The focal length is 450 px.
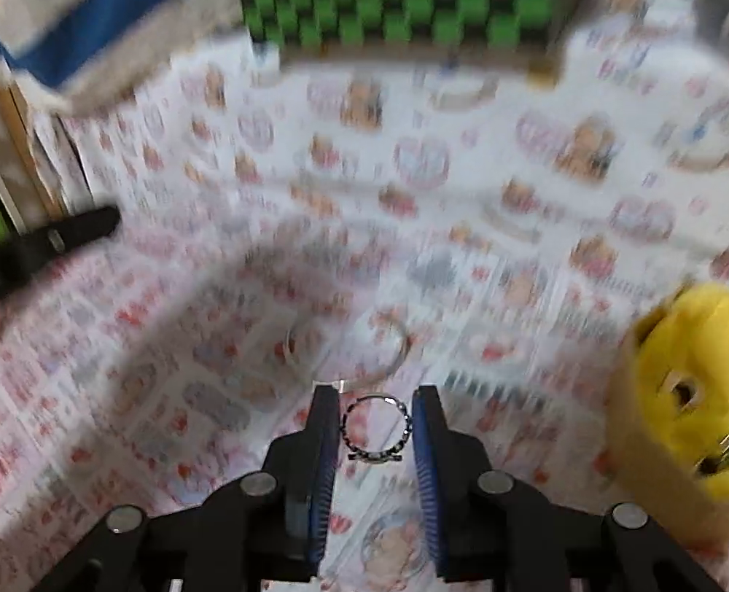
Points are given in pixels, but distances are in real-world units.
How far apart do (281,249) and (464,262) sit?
0.127 metres

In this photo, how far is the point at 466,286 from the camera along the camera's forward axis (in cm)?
25.8

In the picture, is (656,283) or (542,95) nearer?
(542,95)

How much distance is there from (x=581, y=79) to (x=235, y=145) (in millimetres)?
257

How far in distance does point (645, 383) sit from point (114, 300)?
0.347 metres

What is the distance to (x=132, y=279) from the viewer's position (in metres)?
0.323

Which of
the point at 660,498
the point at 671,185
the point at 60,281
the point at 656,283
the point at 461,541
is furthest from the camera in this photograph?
the point at 60,281

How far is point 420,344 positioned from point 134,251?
270mm

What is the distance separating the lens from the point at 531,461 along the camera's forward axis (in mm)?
174

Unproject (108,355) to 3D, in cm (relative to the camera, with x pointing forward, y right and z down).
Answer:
(26.2, -17.2, 4.1)

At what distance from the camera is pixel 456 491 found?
3.03 inches

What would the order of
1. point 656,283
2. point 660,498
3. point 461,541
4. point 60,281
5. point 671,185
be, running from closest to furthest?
point 461,541, point 660,498, point 671,185, point 656,283, point 60,281

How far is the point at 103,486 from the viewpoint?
0.189 metres

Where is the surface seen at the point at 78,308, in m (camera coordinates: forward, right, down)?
(0.312, -0.234, 0.012)

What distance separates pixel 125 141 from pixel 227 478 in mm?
385

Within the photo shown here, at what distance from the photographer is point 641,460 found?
0.463 feet

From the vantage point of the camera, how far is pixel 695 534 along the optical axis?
121mm

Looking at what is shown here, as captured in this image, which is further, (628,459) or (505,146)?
(505,146)

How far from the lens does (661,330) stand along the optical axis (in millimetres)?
172

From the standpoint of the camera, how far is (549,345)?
21.8 centimetres

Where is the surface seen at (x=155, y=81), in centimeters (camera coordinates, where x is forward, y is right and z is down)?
(32.3, -18.2, -18.3)

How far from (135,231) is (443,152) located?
300 millimetres

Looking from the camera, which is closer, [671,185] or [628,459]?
[628,459]
